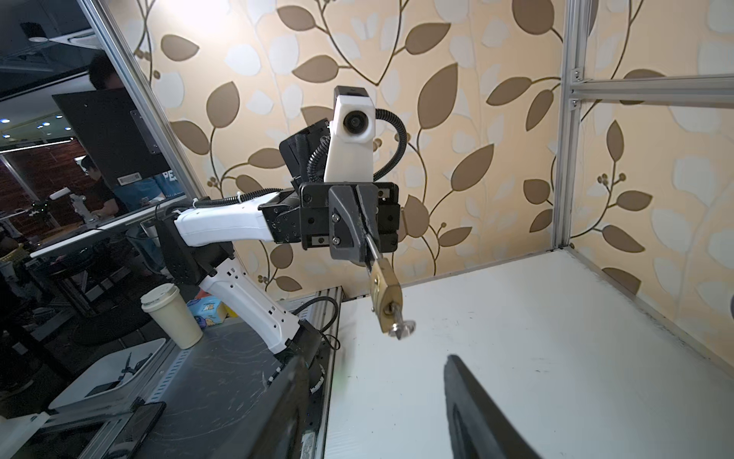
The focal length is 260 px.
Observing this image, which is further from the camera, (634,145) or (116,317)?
(116,317)

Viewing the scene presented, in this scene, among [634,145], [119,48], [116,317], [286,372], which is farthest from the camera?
[116,317]

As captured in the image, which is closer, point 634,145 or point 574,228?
point 634,145

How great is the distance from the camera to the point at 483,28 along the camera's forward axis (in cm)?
61.1

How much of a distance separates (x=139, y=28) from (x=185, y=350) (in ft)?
2.661

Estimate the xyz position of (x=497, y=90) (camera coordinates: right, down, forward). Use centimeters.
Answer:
(31.1, -32.2, 66.5)

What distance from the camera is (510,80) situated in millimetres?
657

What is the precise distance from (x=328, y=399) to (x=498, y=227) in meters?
0.657

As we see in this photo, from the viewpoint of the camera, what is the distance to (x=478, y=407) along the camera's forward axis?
67mm

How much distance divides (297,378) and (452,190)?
73.8cm

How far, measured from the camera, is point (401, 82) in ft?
2.119

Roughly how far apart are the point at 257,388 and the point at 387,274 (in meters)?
0.667

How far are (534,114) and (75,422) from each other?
141.6cm

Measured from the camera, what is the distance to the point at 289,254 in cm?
83.1

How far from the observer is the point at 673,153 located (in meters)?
0.473

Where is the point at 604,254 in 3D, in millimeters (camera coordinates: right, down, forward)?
(604, 77, 681)

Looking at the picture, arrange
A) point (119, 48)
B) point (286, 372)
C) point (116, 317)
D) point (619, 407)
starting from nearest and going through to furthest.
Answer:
point (286, 372) < point (619, 407) < point (119, 48) < point (116, 317)

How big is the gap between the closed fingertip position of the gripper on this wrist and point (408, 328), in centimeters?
3.5

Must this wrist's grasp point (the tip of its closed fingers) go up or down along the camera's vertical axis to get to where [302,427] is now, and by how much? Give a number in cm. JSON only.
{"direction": "down", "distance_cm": 1.8}

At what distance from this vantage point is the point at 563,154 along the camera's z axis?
720mm

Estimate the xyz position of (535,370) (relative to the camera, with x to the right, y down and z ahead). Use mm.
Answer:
(312, 273, 508)

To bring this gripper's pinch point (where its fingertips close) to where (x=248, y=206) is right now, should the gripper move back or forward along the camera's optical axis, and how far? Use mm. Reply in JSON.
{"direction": "forward", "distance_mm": 276}

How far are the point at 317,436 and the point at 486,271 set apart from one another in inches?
23.22

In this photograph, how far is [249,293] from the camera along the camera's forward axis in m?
0.500

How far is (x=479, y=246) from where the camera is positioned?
84.9 cm

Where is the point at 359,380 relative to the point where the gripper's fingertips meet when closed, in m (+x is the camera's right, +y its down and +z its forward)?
(-0.038, 0.281, 0.486)

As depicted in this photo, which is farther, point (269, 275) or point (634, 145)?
point (269, 275)
